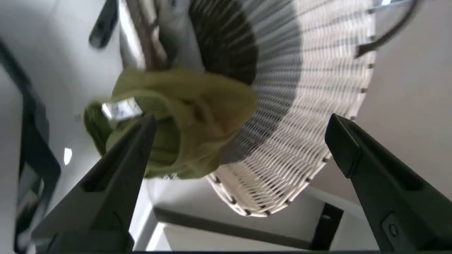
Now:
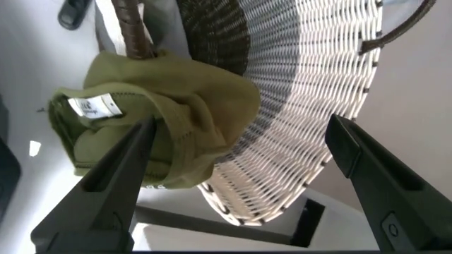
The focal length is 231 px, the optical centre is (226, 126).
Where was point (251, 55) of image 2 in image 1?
[259, 64]
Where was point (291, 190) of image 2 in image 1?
[295, 185]
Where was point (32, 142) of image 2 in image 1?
[66, 150]
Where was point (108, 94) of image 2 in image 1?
[132, 98]
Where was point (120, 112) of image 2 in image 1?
[141, 112]
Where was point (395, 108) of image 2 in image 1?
[411, 109]
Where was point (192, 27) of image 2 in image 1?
[205, 41]
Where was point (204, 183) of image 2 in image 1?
[212, 175]
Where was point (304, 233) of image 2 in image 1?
[322, 239]
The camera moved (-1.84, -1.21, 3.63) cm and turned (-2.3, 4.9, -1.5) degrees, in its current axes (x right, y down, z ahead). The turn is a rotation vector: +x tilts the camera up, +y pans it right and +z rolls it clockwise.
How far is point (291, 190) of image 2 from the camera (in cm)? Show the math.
Same point in image 1: (295, 185)
Lens distortion: small
Corrected for the turn = (295, 185) rotated by (2.3, -4.9, 1.5) degrees = (272, 176)
Disparity in x = 272 − 291 = -19 px
Pixels from centre = 272 − 226 = 46 px
Depth = (focal length × move right − pixels from centre × move ahead) ÷ disparity = (231 × (-1.84) − 46 × 3.63) ÷ (-19) = (-425.04 − 166.98) ÷ (-19) = -592.02 ÷ (-19) = 31.2 cm
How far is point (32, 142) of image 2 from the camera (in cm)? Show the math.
Same point in image 1: (66, 150)
Lens distortion: small
Corrected for the turn = (66, 150) rotated by (2.3, -4.9, 1.5) degrees = (35, 137)
Disparity in y = 137 − 142 = -5 px, too small to triangulate
Estimated depth ≈ 49.4 cm
